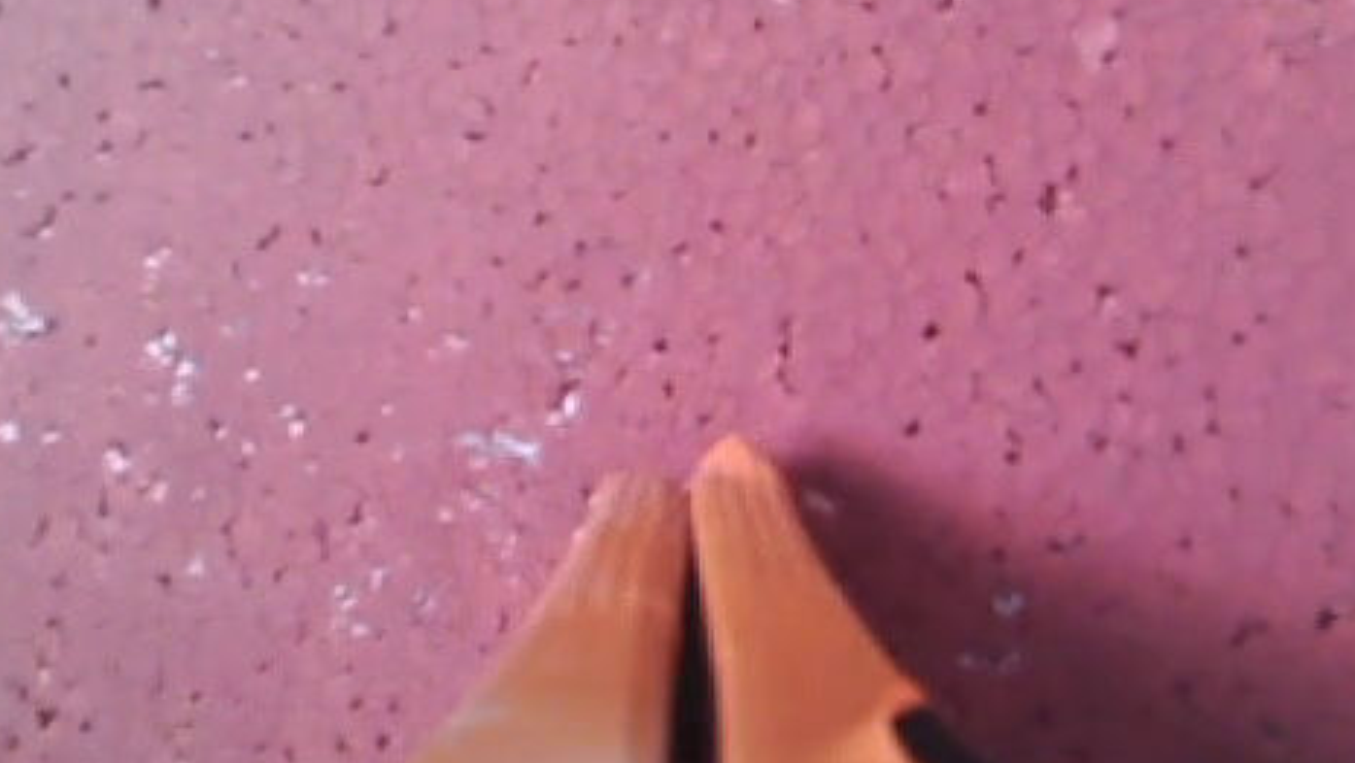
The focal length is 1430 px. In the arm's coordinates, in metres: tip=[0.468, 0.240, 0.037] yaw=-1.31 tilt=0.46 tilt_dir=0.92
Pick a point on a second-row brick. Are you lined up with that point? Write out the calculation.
Second-row brick: at (648, 56)
Where the gripper would land: (718, 557)
Offset right in the image ≈ -0.009 m
Offset up in the image ≈ 0.045 m
Image right, in the arm's axes = (cos(yaw), sin(yaw)) = (cos(-1.31), sin(-1.31)) = (0.258, -0.966)
Image up, in the arm's axes = (-sin(yaw), cos(yaw)) = (0.966, 0.258)
Move = offset right * image right + offset up * image up = -0.009 * (0.258, -0.966) + 0.045 * (0.966, 0.258) = (0.041, 0.020) m
Goal = tip + move = (0.468, 0.240) + (0.041, 0.020) = (0.509, 0.260) m
Length of the move = sqrt(0.041^2 + 0.020^2) = 0.046 m
Lined up (within 0.02 m)? 0.046 >= 0.02, so no
